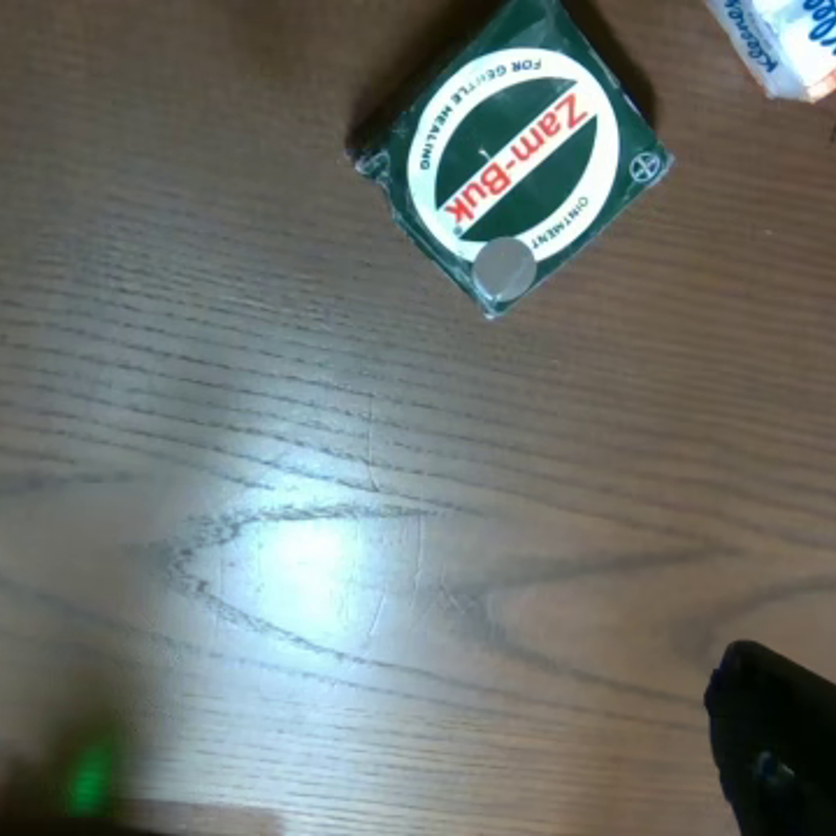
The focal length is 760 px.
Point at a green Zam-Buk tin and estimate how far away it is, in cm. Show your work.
Pixel: (516, 154)
Opposite edges: (416, 241), (606, 70)
Size in pixels = sqrt((606 - 416)^2 + (241 - 70)^2) = 256 px
Actual size ≈ 6.3 cm
Distance = focal length * actual size / size in pixels = 760 * 6.3 / 256 = 18.7 cm
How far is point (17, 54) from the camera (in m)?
0.205
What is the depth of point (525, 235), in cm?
20.6
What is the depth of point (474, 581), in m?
0.286
